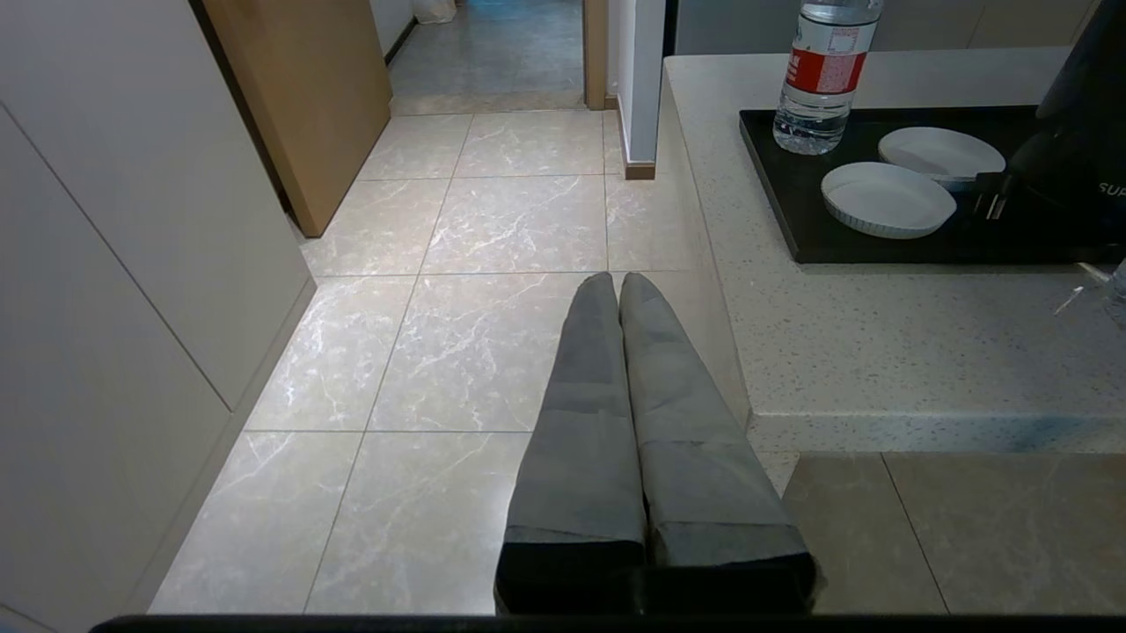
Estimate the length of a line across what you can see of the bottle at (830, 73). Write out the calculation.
True size ≈ 6.2 cm
Edges: (789, 61), (857, 82)
Size in the image = √((857 - 789)² + (82 - 61)²) = 71 px
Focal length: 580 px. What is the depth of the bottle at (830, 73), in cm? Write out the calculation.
Distance = focal length × true size / size in the image = 580 × 6.2 / 71 = 50.6 cm
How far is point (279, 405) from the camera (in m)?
1.465
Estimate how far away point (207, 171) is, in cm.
130.0
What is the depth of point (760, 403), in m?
0.352
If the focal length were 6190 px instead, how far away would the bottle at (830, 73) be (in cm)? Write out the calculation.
Distance = focal length × true size / size in the image = 6190 × 6.2 / 71 = 540.5 cm
